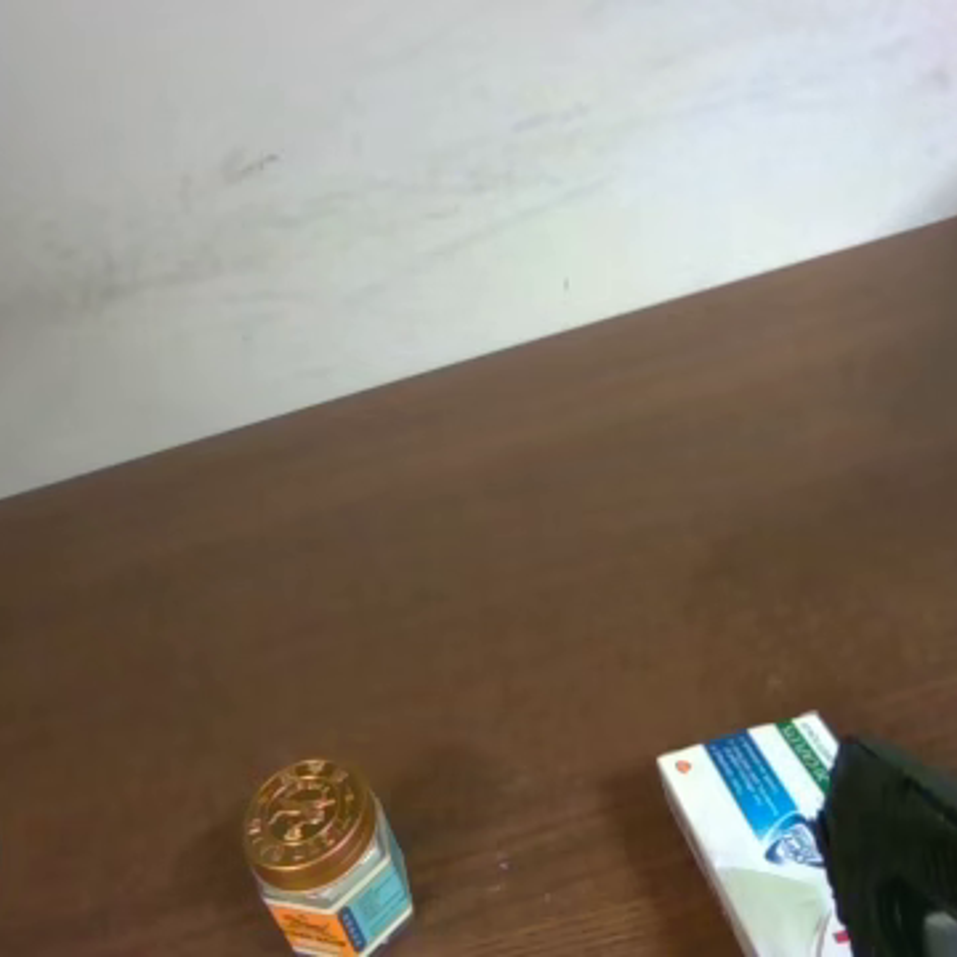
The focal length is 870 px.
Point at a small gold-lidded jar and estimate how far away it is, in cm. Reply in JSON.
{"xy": [325, 862], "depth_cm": 23.5}
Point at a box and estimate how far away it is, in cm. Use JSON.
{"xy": [745, 782], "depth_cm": 24.6}
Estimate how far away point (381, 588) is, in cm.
41.9
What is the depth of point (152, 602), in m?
0.463
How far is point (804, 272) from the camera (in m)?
0.605
